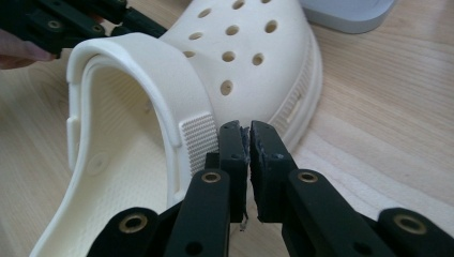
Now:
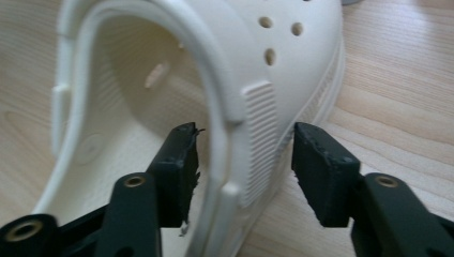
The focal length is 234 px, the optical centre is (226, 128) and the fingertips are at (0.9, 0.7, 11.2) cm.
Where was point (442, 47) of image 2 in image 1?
[444, 89]
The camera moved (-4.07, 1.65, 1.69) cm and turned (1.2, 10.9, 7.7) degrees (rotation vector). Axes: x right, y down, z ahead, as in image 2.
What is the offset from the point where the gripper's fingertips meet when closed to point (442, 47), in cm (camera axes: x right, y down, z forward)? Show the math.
Same point in image 1: (444, 89)
Lens distortion: small
Corrected for the turn = (444, 89) rotated by (-1.2, -10.9, -7.7) degrees = (367, 77)
Disparity in x = 367 − 442 = -75 px
Pixels from centre = 367 − 226 = 141 px
Depth = (focal length × move right − pixels from centre × move ahead) ÷ disparity = (234 × (-4.07) − 141 × 1.69) ÷ (-75) = (-952.38 − 238.29) ÷ (-75) = -1190.67 ÷ (-75) = 15.9 cm
Right of the camera = (x − centre x) × depth ÷ focal length = (442 − 226) × 15.9 ÷ 234 = 14.7 cm
Down from the camera = (y − centre y) × depth ÷ focal length = (47 − 128) × 15.9 ÷ 234 = -5.5 cm
From the fingertips = (right, down, depth) − fingertips = (14.7, -5.5, 15.9) − (0.9, 0.7, 11.2) = (13.8, -6.2, 4.7) cm
Between the fingers? no
